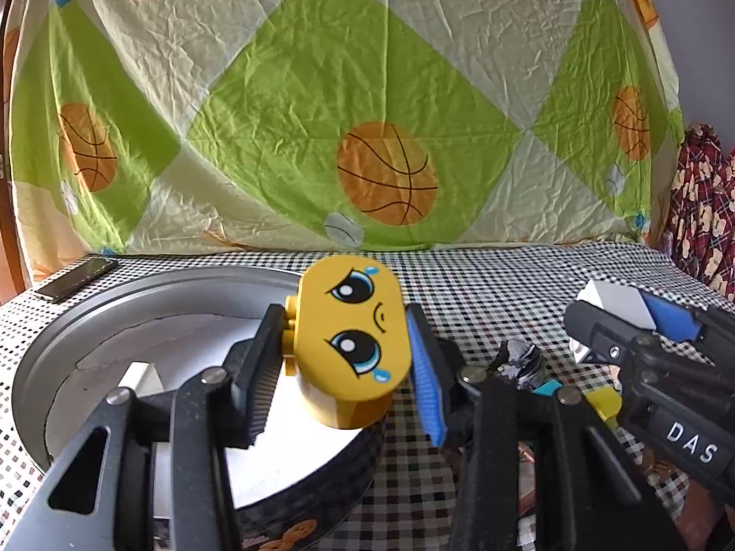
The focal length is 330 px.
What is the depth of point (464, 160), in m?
0.478
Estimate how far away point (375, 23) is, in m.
0.413
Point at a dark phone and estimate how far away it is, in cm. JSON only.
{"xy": [63, 284], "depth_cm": 36.3}
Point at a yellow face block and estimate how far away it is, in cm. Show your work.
Position in the image: (351, 343)
Opposite edges: (291, 350), (407, 332)
Apparent span = √((407 − 291)² + (350 − 332)²) = 117 px
Actual span ≈ 3.8 cm
Depth = focal length × actual span ÷ apparent span = 330 × 3.8 ÷ 117 = 10.7 cm
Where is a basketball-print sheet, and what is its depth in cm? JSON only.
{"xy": [261, 58], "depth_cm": 41.6}
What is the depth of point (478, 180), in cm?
48.8
